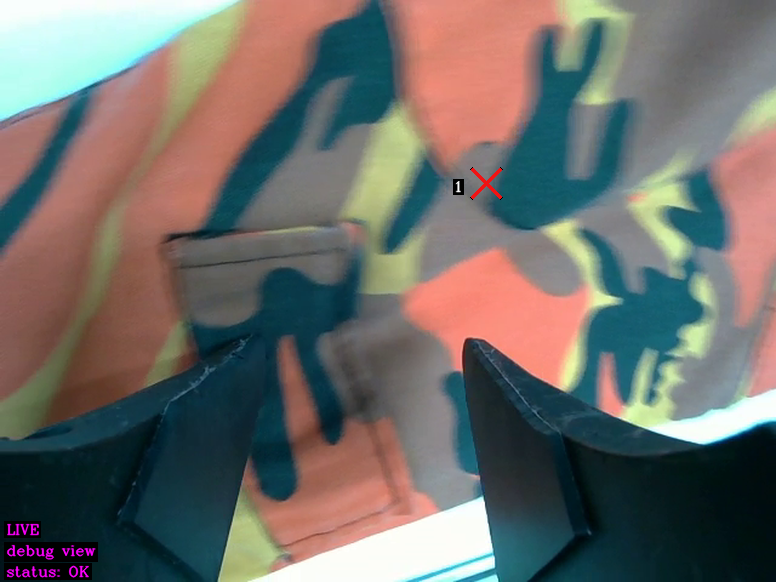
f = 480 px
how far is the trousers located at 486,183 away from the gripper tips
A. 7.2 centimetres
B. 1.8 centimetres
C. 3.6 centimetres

A

